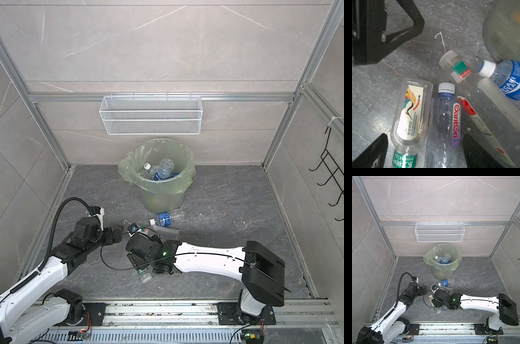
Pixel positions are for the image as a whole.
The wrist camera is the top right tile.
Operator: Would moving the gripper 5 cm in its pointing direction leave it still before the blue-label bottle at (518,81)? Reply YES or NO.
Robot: YES.
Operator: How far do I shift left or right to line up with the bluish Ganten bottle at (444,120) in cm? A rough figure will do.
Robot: 3 cm right.
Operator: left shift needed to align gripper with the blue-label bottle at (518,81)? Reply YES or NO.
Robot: NO.
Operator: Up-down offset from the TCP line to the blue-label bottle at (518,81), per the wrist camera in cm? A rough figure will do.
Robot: 2 cm up.
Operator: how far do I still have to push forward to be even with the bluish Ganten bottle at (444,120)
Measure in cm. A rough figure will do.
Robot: 5 cm.
